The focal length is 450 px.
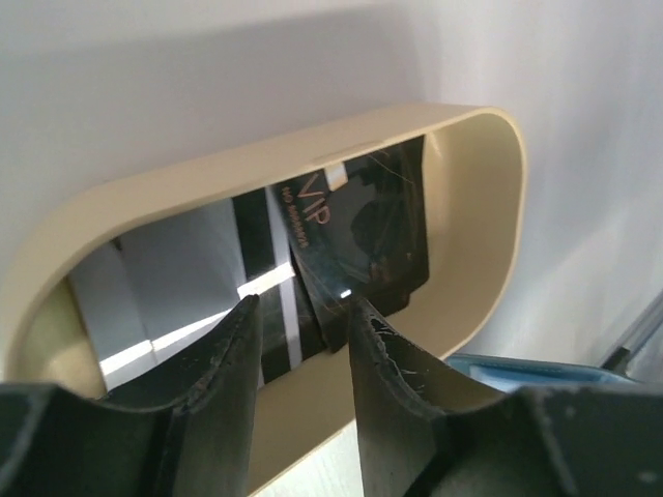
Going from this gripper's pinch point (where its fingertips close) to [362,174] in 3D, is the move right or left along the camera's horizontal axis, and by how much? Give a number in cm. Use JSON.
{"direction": "right", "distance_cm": 2.1}

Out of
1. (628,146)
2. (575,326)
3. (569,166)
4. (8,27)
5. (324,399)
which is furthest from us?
(575,326)

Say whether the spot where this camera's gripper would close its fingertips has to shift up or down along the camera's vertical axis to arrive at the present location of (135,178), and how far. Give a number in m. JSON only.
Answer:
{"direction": "up", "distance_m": 0.038}

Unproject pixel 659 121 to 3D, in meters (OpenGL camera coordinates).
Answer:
(0.279, 0.108, -0.392)

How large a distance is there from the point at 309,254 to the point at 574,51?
213 millimetres

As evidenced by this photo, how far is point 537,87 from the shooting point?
251 mm

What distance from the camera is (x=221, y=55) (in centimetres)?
13.3

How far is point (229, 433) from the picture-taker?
8.2 cm

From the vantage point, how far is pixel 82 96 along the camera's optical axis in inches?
4.46

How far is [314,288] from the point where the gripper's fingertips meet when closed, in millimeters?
27

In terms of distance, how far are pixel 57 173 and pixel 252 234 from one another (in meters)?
0.06

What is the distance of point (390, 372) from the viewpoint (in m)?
0.08

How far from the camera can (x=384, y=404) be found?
7.4 centimetres

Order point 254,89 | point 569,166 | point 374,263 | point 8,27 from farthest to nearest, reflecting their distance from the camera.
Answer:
point 569,166, point 374,263, point 254,89, point 8,27

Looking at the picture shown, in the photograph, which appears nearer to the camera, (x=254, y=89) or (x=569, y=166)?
(x=254, y=89)

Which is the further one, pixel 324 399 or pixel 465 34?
pixel 465 34

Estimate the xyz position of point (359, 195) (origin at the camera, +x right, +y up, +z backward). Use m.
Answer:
(0.011, 0.021, -0.178)

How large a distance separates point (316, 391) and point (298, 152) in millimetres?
94

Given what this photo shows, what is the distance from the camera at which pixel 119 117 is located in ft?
0.40

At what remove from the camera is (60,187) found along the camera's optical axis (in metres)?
0.12

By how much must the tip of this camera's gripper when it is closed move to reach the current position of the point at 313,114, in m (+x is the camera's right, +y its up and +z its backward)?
(0.003, 0.067, -0.013)

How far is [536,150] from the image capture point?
0.27 m

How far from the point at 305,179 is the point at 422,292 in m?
0.09

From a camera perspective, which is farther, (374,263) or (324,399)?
(374,263)

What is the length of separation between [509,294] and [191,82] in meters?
0.26

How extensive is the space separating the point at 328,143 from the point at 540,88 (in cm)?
17.7

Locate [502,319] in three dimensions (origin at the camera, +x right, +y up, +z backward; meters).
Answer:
(0.120, -0.050, -0.319)
